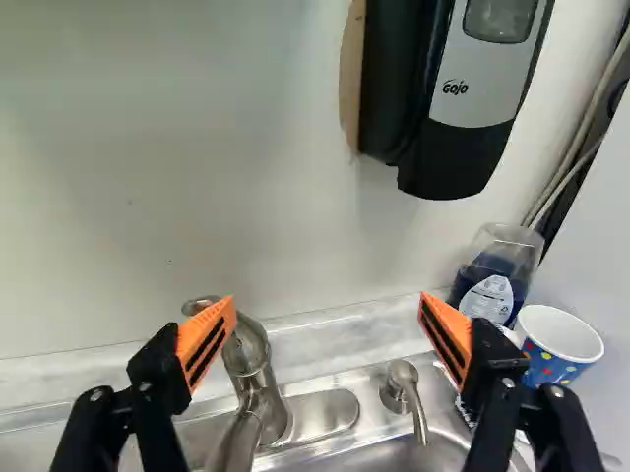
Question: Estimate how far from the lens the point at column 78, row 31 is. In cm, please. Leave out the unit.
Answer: 17.0

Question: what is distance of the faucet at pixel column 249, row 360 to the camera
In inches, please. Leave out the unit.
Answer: 9.1

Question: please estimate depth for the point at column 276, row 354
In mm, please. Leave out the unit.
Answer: 376

